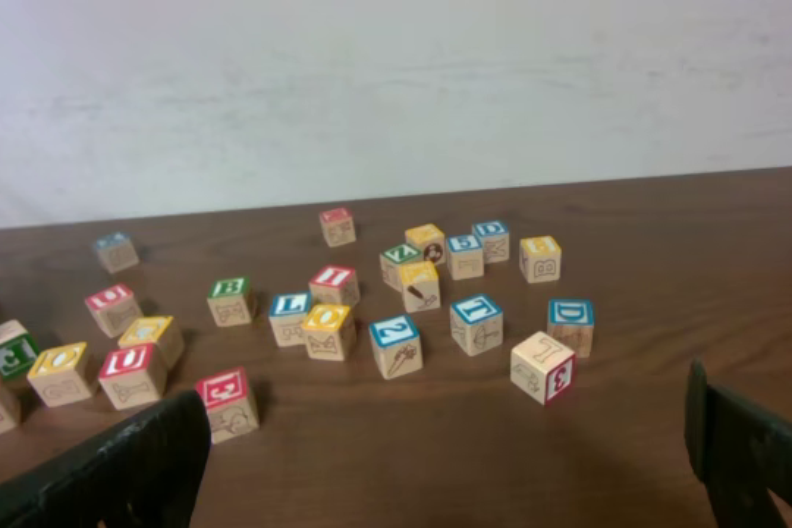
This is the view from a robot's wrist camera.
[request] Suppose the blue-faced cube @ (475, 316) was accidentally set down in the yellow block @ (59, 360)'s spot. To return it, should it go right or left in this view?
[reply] right
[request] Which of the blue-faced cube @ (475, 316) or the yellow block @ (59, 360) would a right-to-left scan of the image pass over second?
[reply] the yellow block
